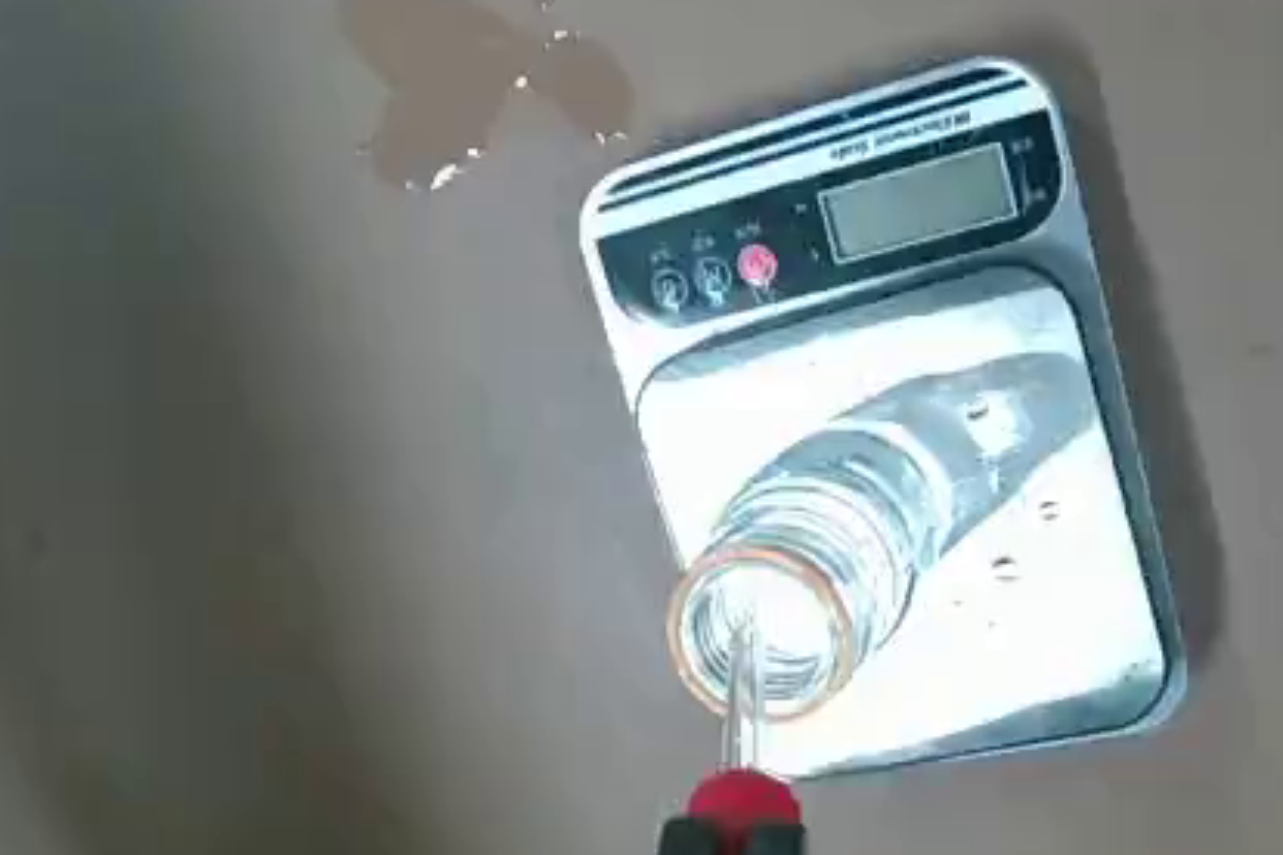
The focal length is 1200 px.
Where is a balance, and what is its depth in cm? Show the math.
Position in the image: (853, 298)
Edge pixels: (801, 113), (983, 751)
Size in pixels = √((983 − 801)² + (751 − 113)²) = 663 px
Real size ≈ 19.9 cm
Depth = focal length × real size / size in pixels = 1200 × 19.9 / 663 = 36.0 cm
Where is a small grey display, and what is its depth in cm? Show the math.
Position in the image: (943, 196)
Edge pixels: (830, 228), (1009, 178)
Size in pixels = √((1009 − 830)² + (228 − 178)²) = 186 px
Real size ≈ 5.3 cm
Depth = focal length × real size / size in pixels = 1200 × 5.3 / 186 = 34.2 cm
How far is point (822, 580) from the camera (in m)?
0.26
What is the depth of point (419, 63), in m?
0.39
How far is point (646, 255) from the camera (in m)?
0.36
